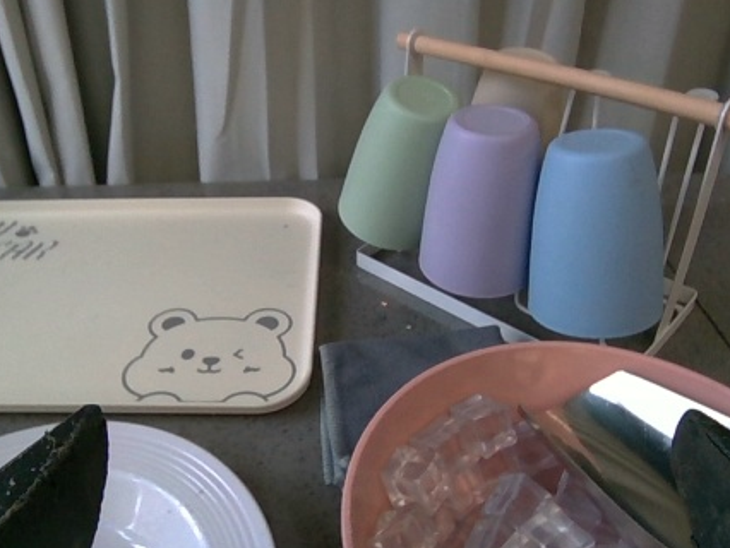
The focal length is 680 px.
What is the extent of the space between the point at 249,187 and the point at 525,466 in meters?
0.452

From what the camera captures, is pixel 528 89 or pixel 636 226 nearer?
pixel 636 226

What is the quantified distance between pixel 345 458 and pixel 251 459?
56mm

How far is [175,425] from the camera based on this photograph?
1.347 feet

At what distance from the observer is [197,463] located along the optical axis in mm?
347

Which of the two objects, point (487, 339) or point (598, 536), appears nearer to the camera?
point (598, 536)

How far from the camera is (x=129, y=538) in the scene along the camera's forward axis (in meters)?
0.335

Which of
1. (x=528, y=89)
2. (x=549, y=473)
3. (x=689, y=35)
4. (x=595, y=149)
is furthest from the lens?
(x=689, y=35)

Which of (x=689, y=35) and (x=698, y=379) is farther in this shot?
(x=689, y=35)

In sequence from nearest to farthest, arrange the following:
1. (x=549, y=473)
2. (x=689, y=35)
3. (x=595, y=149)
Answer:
(x=549, y=473) → (x=595, y=149) → (x=689, y=35)

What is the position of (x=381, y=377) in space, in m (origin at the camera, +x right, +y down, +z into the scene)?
(0.010, 0.065, 0.430)

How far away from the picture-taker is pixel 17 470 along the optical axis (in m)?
0.080

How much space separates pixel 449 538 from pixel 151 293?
1.070ft

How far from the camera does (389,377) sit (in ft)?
1.410

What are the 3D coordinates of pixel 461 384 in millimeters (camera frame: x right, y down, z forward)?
(42, 49, 304)

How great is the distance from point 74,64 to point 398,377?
0.438 m

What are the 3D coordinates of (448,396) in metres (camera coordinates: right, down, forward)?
(0.036, 0.054, 0.302)

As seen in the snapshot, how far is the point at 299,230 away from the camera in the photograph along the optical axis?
61.1cm

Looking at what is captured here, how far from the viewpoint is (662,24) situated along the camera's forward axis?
61.3 cm

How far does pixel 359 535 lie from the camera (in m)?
0.255

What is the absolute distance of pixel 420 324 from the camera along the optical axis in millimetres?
499

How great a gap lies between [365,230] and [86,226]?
282mm

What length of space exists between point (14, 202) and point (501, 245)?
1.552 feet
